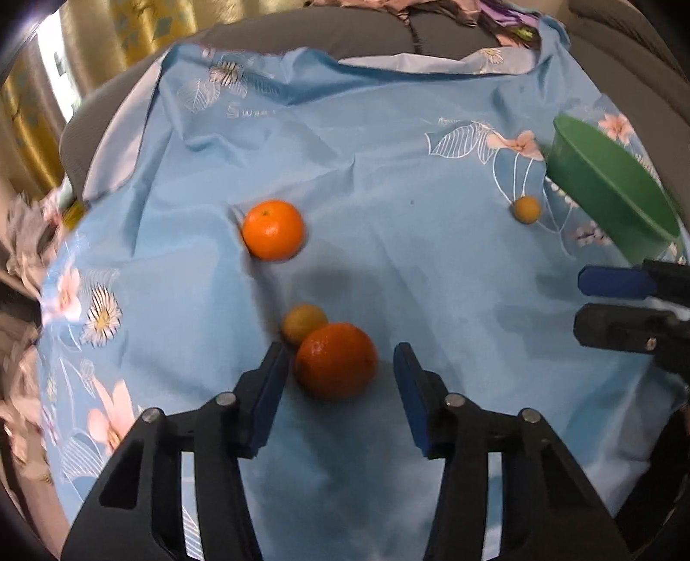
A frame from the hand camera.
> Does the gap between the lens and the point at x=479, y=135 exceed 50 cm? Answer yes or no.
no
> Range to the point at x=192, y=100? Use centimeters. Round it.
about 29 cm
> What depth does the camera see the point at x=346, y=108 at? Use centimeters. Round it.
about 34 cm
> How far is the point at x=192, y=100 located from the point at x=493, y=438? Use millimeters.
about 496 mm
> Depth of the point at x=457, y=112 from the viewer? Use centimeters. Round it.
about 31 cm
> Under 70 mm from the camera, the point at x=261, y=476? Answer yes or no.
no
